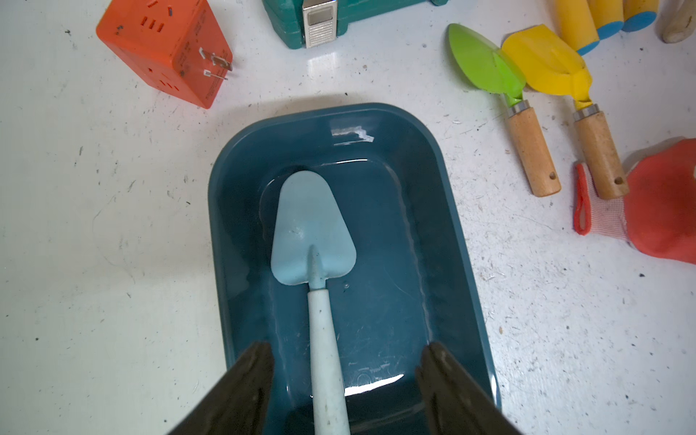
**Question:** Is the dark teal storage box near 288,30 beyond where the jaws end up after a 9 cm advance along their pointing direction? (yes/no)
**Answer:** Yes.

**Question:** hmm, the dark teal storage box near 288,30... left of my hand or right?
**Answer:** Left.

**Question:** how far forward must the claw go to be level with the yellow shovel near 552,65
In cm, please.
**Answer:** 21.9 cm.

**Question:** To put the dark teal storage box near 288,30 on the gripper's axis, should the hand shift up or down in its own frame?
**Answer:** Up.

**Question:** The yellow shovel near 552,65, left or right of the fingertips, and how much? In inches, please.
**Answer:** 8.1 in right.

